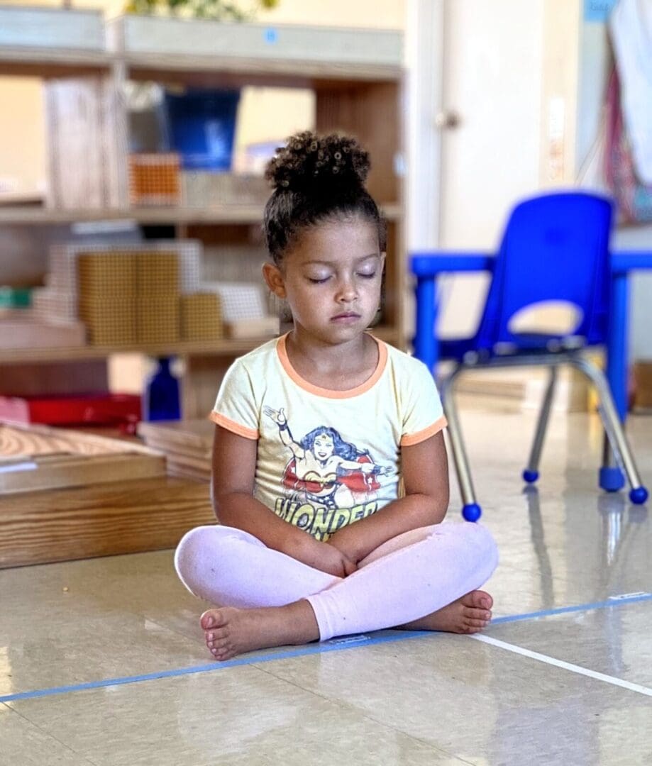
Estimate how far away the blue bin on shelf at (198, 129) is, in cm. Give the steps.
Endpoints: (202, 88), (202, 170)
Physical size ≈ 24.3 cm
Size in pixels = 170 - 88 = 82 px
Focal length ≈ 1290 px
Depth = focal length * physical size / size in pixels = 1290 * 24.3 / 82 = 382.3 cm
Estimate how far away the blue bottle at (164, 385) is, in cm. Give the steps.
Endpoints: (161, 357), (161, 422)
Physical size ≈ 21.1 cm
Size in pixels = 422 - 357 = 65 px
Depth = focal length * physical size / size in pixels = 1290 * 21.1 / 65 = 418.8 cm
